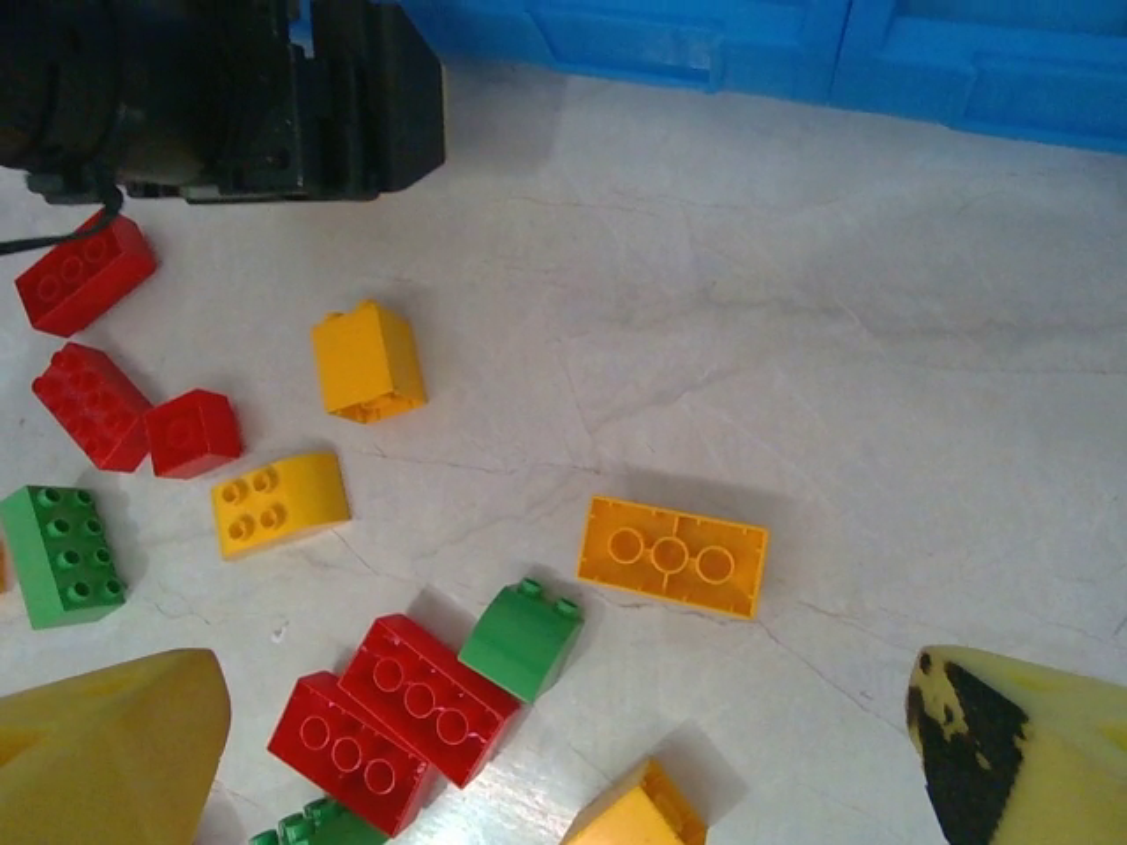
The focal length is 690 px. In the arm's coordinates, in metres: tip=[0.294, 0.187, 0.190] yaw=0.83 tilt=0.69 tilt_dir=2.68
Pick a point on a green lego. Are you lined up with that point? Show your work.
Green lego: at (522, 641)
Going straight down, the gripper lands at: (673, 607)
Error right in the picture ≈ -0.053 m
Error up in the picture ≈ -0.010 m
Picture right, in the arm's axes = (cos(yaw), sin(yaw)) = (cos(0.83), sin(0.83)) = (0.675, 0.738)
Picture up, in the arm's axes = (-sin(yaw), cos(yaw)) = (-0.738, 0.675)
Move = error right × picture right + error up × picture up = -0.053 × (0.675, 0.738) + (-0.010) × (-0.738, 0.675) = (-0.028, -0.046) m
Target = tip + move = (0.294, 0.187) + (-0.028, -0.046) = (0.266, 0.141) m
Length of the move = √((-0.028)² + (-0.046)²) = 0.054 m
Lined up (within 0.02 m)? 0.054 ≥ 0.02, so no
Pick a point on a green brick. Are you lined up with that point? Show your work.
Green brick: at (60, 555)
Going straight down, the gripper lands at: (673, 607)
Error right in the picture ≈ -0.269 m
Error up in the picture ≈ 0.023 m
Picture right, in the arm's axes = (cos(yaw), sin(yaw)) = (cos(0.83), sin(0.83)) = (0.675, 0.738)
Picture up, in the arm's axes = (-sin(yaw), cos(yaw)) = (-0.738, 0.675)
Move = error right × picture right + error up × picture up = -0.269 × (0.675, 0.738) + 0.023 × (-0.738, 0.675) = (-0.199, -0.183) m
Target = tip + move = (0.294, 0.187) + (-0.199, -0.183) = (0.095, 0.004) m
Length of the move = √((-0.199)² + (-0.183)²) = 0.270 m
Lined up (within 0.02 m)? 0.270 ≥ 0.02, so no
